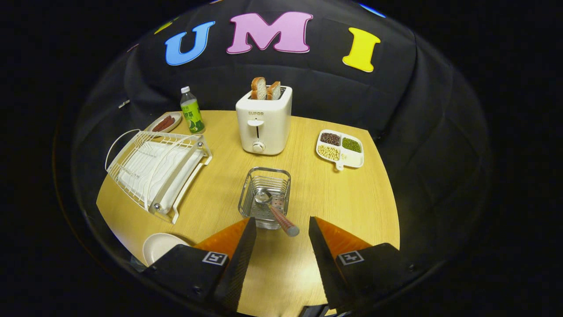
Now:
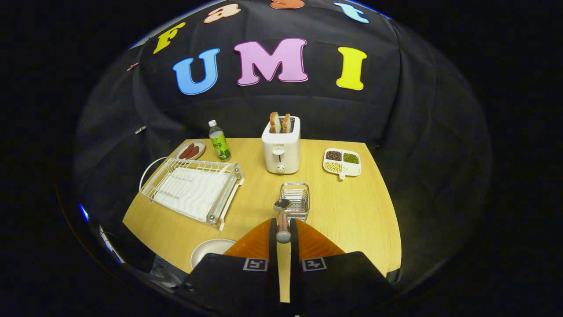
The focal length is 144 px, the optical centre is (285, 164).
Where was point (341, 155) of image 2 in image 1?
[340, 139]
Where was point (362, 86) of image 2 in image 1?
[372, 69]
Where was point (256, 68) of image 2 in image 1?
[250, 37]
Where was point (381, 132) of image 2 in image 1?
[386, 123]
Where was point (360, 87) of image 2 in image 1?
[370, 69]
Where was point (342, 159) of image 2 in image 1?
[341, 144]
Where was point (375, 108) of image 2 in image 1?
[383, 95]
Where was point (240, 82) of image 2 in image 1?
[229, 50]
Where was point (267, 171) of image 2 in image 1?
[242, 149]
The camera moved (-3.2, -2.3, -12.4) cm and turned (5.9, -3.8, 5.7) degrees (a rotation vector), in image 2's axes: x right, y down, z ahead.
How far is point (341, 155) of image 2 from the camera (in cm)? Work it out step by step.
Same point in image 1: (340, 139)
Lens distortion: small
With the camera's turn undone = (340, 139) rotated by (-5.9, 3.8, -5.7) degrees = (348, 148)
Parallax in x = 348 − 341 = 7 px, too small to triangulate
Estimated depth ≈ 55.1 cm
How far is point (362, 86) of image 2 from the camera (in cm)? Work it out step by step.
Same point in image 1: (372, 69)
Lens distortion: too large to triangulate
Estimated depth ≈ 55.3 cm
